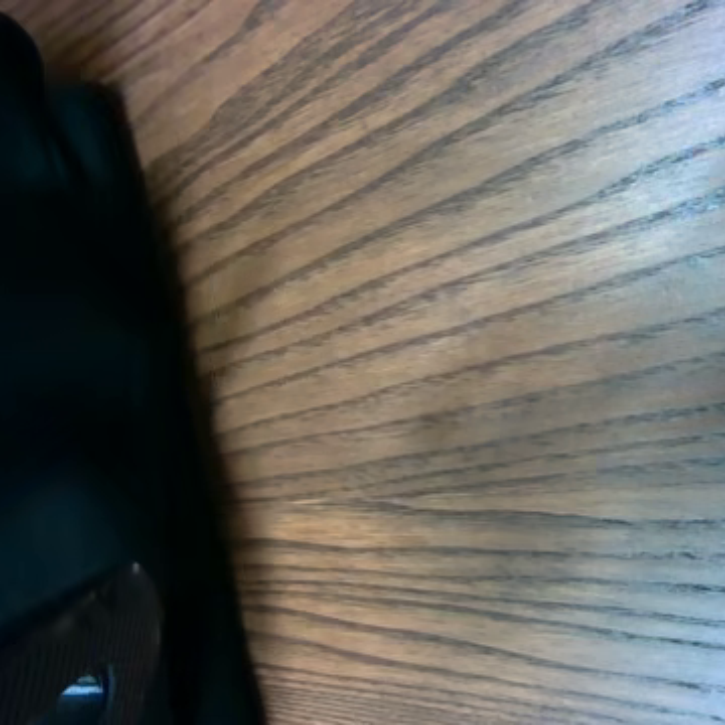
I need to move sideways to line up with the black fabric at 21,480, and the move is 10.5 cm to the left.
The approach depth from the fingertips to the black fabric at 21,480 is about 5.6 cm.
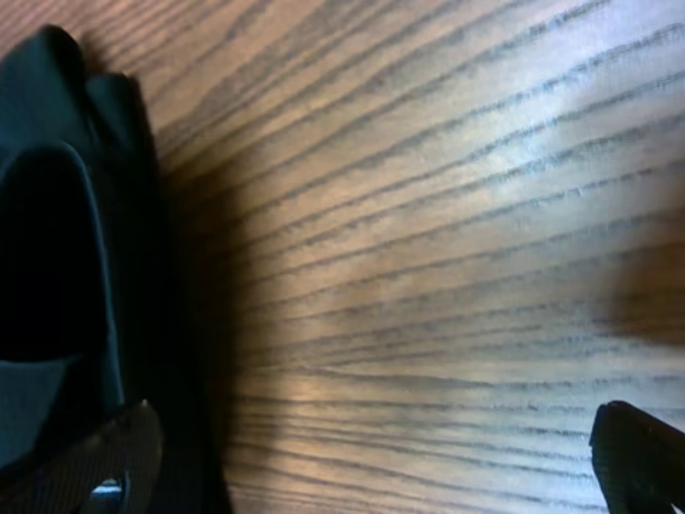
I need to move sideways to line up with the black fabric at 16,113, and the move is 14.1 cm to the left.
The approach depth from the fingertips to the black fabric at 16,113 is about 11.3 cm.
